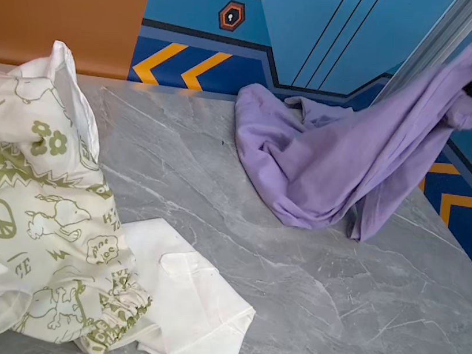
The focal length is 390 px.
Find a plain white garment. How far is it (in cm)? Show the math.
Location: (191, 328)
Edges: (139, 344), (213, 266)
Apparent size = √((213 - 139)² + (344 - 266)²) = 108 px
Real size ≈ 11.4 cm
Depth = focal length × real size / apparent size = 390 × 11.4 / 108 = 41.2 cm
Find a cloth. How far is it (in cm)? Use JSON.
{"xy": [3, 131], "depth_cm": 25.7}
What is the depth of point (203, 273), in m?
0.422
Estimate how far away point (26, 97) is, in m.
0.264
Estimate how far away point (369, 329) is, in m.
0.494
